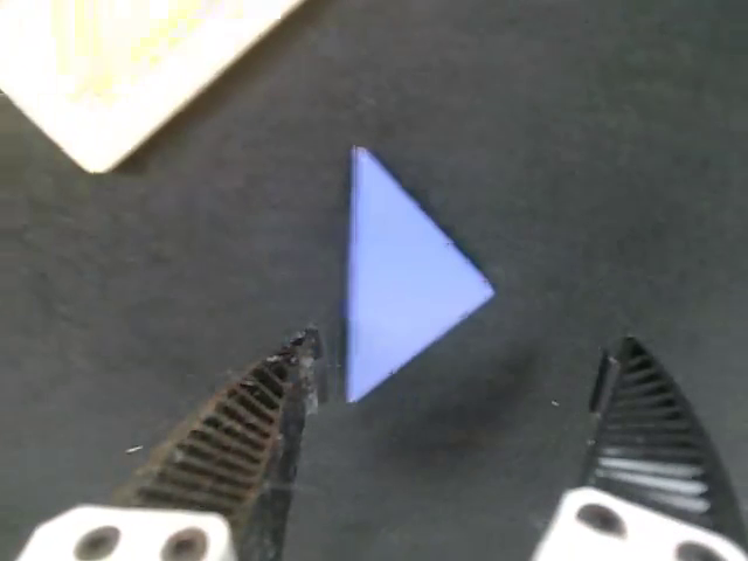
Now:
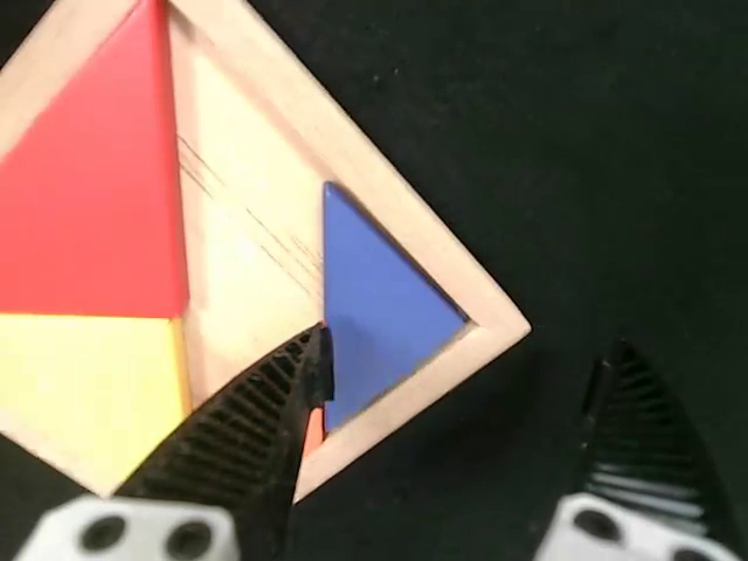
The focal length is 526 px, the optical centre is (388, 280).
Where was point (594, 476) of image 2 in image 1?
on the gripper
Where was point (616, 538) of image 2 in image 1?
on the gripper
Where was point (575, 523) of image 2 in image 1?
on the gripper
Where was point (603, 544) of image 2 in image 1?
on the gripper
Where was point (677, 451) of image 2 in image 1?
on the gripper
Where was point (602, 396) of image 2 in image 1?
on the gripper
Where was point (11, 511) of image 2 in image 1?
out of view
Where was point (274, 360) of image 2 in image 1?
on the gripper
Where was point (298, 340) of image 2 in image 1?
on the gripper
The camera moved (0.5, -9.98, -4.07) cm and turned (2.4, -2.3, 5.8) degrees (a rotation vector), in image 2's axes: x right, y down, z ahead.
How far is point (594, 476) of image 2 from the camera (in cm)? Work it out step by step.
Match in image 1: it moves with the camera, so can't triangulate
Depth by eye ≈ 8.6 cm
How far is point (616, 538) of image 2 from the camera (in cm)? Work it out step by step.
Match in image 1: it moves with the camera, so can't triangulate
Depth by eye ≈ 7.3 cm
